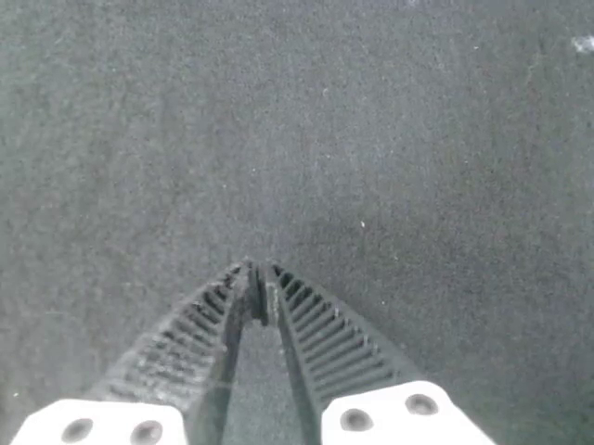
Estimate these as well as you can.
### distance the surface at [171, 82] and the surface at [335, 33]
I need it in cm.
I'd say 6.2cm.

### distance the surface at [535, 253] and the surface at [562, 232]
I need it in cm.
I'd say 1.3cm.

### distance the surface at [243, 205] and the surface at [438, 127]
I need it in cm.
I'd say 7.6cm.

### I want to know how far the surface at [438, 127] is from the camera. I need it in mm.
Roughly 153mm.

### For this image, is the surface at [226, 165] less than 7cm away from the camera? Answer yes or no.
No

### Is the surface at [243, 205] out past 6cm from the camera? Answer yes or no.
Yes

